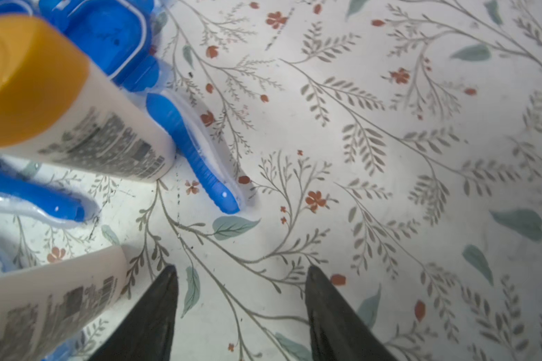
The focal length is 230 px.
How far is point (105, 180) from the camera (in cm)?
17.3
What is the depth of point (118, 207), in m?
0.168
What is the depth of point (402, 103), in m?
0.178
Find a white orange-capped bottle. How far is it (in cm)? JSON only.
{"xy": [11, 91], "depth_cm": 6.1}
